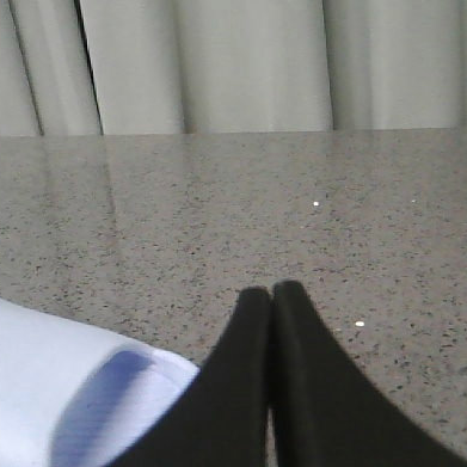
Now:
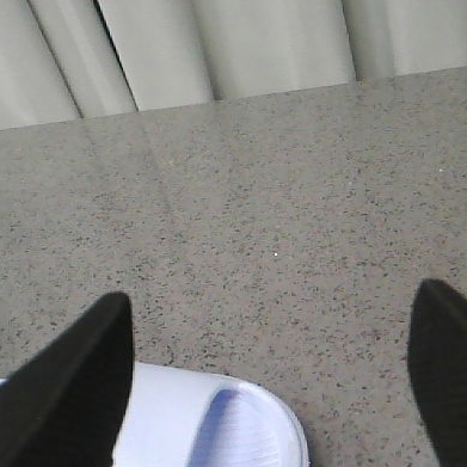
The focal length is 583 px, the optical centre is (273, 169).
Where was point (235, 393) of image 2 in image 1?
[148, 363]
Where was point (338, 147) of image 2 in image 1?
[307, 176]
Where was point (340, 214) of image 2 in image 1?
[301, 227]
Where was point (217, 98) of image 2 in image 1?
[188, 131]
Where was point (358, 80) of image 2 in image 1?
[335, 129]
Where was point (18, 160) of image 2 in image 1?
out of view
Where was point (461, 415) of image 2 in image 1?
on the gripper
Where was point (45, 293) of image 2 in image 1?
out of view
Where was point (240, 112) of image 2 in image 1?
[209, 144]
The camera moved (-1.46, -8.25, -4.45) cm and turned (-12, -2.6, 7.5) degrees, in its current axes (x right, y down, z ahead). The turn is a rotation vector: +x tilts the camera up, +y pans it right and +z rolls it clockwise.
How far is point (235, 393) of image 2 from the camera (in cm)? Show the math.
Same point in image 1: (148, 363)
Lens distortion: small
Without the rotation = (148, 363) rotated by (12, 2.6, -7.5) degrees = (198, 246)
Shift in y = 246 − 393 = -147 px
Pixels from centre = 246 − 169 = 77 px
Depth = (focal length × move down − pixels from centre × move ahead) ÷ shift = (583 × (-8.25) − 77 × (-4.45)) ÷ (-147) = (-4809.75 − (-342.65)) ÷ (-147) = -4467.1 ÷ (-147) = 30.4 cm
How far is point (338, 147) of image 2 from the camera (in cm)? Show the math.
Same point in image 1: (307, 176)
Lens distortion: small
Without the rotation = (307, 176) rotated by (12, 2.6, -7.5) degrees = (327, 46)
Shift in y = 46 − 147 = -101 px
Pixels from centre = 46 − 169 = -123 px
Depth = (focal length × move down − pixels from centre × move ahead) ÷ shift = (583 × (-8.25) − (-123) × (-4.45)) ÷ (-101) = (-4809.75 − 547.35) ÷ (-101) = -5357.1 ÷ (-101) = 53.0 cm
